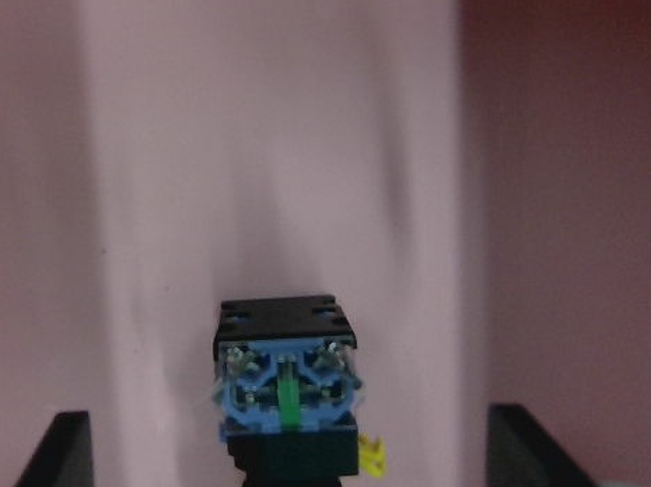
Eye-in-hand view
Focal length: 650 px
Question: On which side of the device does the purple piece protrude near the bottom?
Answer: The protruding piece is yellow, on the right.

Question: How much up or down, in gripper terms, separates the jaws' aim from the point near 289,388?
Answer: Seen from the wrist camera, the point near 289,388 sits off the gripper axis vertically, at 0.010 metres up.

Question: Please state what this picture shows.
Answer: The picture shows a small black and blue mechanical or electrical component with green and yellow parts, set against a pale pinkish surface.

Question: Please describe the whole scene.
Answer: A compact device with a black body, a blue section, a green central piece and a yellow part at its side is seen near the bottom of the view. Behind it is a blurry, pale pinkish surface, with a darker reddish area along the right. Dark, out-of-focus shapes, probably the gripper's fingers, are visible at the lower left and lower right.

